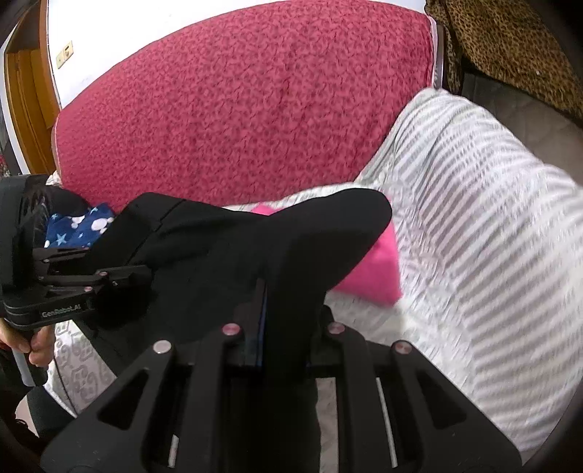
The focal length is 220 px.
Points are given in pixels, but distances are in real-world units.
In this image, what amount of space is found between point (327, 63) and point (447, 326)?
473 millimetres

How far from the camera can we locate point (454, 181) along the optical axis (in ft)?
0.763

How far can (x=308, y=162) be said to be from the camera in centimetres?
44.7

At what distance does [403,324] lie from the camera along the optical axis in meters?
0.239

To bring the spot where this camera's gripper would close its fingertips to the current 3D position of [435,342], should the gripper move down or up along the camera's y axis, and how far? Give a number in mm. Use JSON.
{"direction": "down", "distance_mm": 95}

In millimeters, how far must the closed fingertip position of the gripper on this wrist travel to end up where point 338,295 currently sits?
208

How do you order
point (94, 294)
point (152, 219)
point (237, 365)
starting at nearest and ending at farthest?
point (237, 365) < point (94, 294) < point (152, 219)

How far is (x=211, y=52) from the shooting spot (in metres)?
0.331

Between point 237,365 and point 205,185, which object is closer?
point 237,365

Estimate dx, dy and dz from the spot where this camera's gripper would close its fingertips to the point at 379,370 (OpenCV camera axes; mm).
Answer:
(32, 10, -69)

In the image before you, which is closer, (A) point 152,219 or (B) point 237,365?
(B) point 237,365

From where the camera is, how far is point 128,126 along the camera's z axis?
41.6 centimetres

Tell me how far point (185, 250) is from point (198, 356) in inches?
5.05

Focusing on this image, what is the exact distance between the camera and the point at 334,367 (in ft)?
0.210

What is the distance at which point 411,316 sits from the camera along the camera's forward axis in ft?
0.798

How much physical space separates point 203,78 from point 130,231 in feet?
1.189

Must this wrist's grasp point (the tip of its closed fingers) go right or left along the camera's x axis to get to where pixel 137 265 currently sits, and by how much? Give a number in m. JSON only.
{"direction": "left", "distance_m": 0.133}

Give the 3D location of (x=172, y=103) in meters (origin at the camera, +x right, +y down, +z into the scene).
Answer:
(-0.244, -0.287, 0.392)

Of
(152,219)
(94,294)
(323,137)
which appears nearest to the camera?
(94,294)

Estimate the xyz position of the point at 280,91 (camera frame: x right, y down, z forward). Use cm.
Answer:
(-0.6, -27.3, 37.3)

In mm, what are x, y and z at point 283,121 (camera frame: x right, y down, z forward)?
(0, -221, 407)

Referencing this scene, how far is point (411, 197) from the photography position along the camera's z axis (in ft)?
1.120

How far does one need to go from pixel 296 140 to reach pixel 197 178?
0.812 ft

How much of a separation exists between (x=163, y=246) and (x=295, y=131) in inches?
13.59

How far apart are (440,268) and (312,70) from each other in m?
0.403

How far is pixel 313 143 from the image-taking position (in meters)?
0.422

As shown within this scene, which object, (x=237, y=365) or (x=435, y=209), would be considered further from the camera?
(x=435, y=209)
